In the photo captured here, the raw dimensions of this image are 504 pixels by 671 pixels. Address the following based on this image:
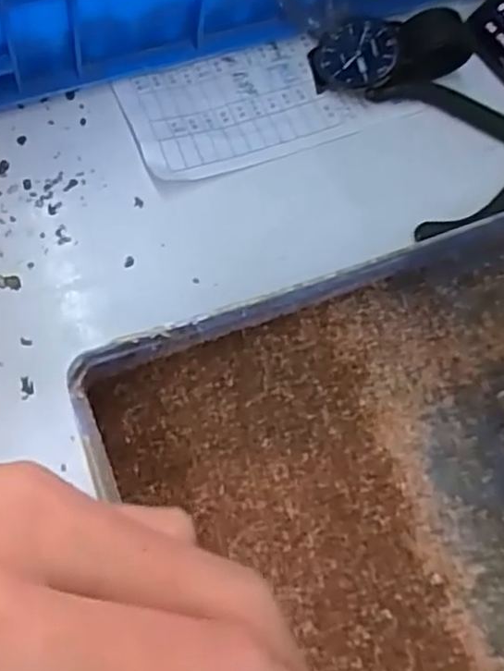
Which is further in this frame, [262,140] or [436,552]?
[262,140]

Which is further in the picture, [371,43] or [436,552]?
[371,43]

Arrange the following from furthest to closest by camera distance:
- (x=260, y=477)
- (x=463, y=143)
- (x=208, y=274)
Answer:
(x=463, y=143) > (x=208, y=274) > (x=260, y=477)

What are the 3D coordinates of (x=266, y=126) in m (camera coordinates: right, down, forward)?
(0.008, -0.102, 0.316)

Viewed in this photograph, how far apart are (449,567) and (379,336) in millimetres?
83

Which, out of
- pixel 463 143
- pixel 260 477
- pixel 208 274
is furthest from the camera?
pixel 463 143

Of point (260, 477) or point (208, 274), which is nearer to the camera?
point (260, 477)

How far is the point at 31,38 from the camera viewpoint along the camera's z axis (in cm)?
26.2

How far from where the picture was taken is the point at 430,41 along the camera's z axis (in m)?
0.314

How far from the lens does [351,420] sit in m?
0.280

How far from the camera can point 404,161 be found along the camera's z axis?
323 millimetres

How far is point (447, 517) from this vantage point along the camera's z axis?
0.279 m

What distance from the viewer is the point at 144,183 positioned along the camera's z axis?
294 millimetres

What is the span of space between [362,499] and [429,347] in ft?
0.220

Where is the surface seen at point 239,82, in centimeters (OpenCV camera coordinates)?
(-0.5, -12.6, 31.9)

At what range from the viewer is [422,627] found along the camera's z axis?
26.7 centimetres

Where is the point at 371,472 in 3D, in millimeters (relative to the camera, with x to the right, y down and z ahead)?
(42, 47, 276)

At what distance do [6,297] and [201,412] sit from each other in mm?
94

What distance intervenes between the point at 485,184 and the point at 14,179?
0.726 ft

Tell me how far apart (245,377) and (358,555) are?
0.070 meters

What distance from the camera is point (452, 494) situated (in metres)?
0.281

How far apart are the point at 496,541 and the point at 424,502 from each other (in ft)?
0.090

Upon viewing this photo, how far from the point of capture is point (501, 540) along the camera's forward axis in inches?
11.06
